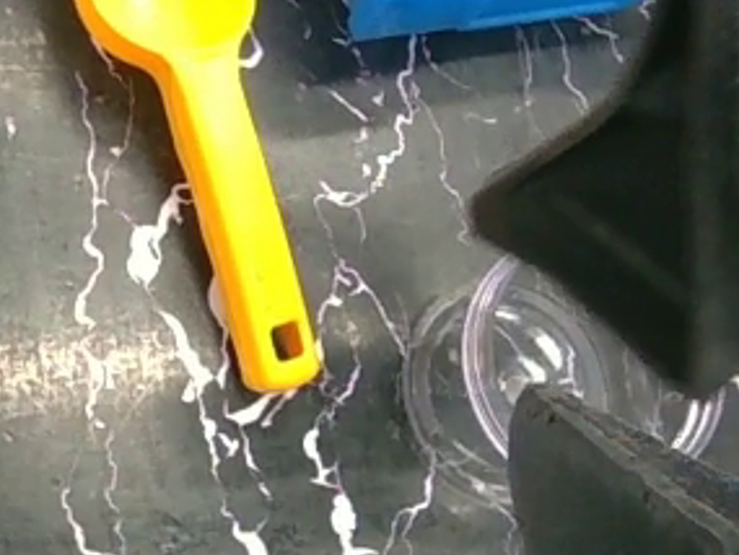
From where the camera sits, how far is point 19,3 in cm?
38.4

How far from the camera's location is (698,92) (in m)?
0.20

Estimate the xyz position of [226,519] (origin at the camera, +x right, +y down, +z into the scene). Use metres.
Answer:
(-0.047, 0.079, 0.364)

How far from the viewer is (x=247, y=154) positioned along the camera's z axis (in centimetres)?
36.0

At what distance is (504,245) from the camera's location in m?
0.27

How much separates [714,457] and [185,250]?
0.21 m

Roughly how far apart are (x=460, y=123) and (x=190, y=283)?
12.4 centimetres

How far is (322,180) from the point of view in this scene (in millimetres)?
407

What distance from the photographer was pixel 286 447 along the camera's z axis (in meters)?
0.38

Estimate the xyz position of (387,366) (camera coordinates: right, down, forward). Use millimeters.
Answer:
(5, 31, 397)

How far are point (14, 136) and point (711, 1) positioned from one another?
0.26 meters

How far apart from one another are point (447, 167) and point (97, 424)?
0.16 meters

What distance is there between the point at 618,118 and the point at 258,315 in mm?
163

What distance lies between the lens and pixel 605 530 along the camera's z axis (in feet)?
0.40

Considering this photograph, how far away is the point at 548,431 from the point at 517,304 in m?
0.28

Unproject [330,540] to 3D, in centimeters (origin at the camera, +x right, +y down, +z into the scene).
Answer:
(-1.4, 8.7, 37.4)

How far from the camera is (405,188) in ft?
1.37

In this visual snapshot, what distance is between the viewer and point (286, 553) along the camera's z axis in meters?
0.37
